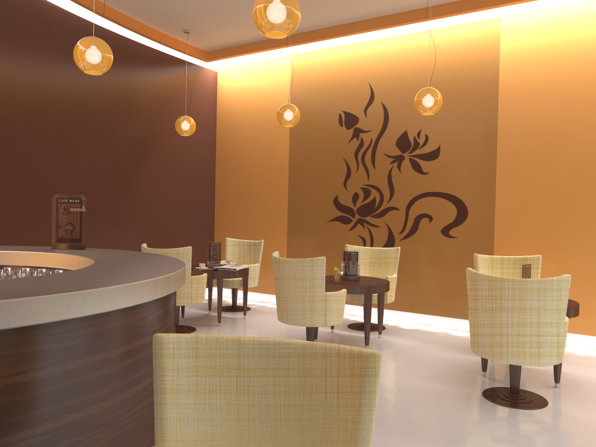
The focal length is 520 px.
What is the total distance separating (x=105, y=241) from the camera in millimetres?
6932

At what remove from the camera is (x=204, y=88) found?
28.2 ft

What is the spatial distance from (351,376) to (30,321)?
113cm

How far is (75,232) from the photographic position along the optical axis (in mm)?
3896

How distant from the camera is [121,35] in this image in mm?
7074

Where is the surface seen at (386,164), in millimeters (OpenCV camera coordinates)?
(1232, -820, 7165)

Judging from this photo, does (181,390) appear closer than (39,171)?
Yes

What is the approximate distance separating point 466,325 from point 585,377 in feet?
6.92

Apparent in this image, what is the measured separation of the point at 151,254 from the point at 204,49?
18.3 feet

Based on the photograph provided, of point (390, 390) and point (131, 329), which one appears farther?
point (390, 390)

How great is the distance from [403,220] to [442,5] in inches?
108

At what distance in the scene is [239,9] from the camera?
661 centimetres

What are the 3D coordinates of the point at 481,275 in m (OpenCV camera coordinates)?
(1.36, 0.39, 3.84)

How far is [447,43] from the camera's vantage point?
22.0 ft

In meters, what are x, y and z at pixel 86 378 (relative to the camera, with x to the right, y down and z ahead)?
(-0.84, 0.61, 2.05)

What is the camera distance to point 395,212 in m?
7.10

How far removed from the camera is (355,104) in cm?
742

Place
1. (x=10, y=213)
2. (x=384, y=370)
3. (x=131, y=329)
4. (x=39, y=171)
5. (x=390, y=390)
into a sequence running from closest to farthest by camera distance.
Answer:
(x=131, y=329)
(x=390, y=390)
(x=384, y=370)
(x=10, y=213)
(x=39, y=171)

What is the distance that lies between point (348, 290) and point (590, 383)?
2298 millimetres

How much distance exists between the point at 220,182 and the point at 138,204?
173 cm

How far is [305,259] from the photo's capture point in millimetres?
4761

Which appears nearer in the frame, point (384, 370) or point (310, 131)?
point (384, 370)

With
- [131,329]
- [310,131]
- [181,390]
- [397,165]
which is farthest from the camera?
[310,131]
